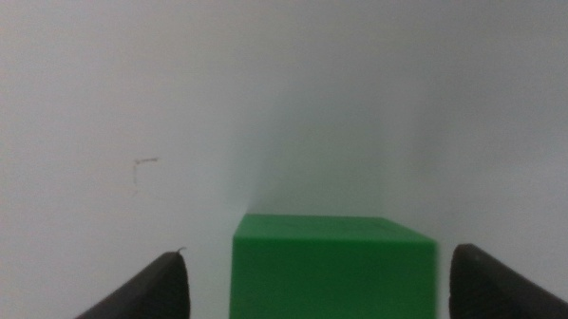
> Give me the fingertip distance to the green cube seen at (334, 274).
7 millimetres.
